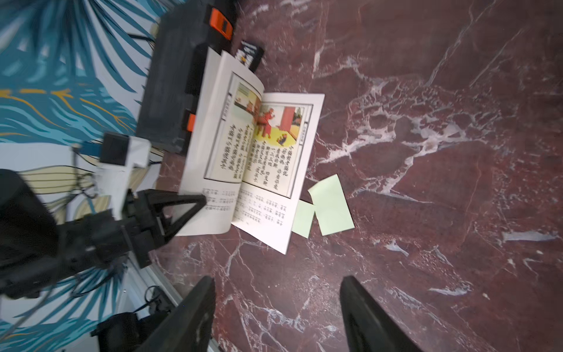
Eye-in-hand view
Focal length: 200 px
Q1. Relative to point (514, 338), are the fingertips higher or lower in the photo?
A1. Higher

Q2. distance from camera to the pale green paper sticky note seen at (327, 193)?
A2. 30.8 centimeters

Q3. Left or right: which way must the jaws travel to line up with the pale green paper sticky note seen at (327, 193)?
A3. Right

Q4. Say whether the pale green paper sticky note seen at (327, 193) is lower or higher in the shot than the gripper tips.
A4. Higher

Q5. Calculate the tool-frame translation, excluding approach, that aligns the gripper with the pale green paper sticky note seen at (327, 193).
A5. Right by 7.7 centimeters and down by 7.7 centimeters

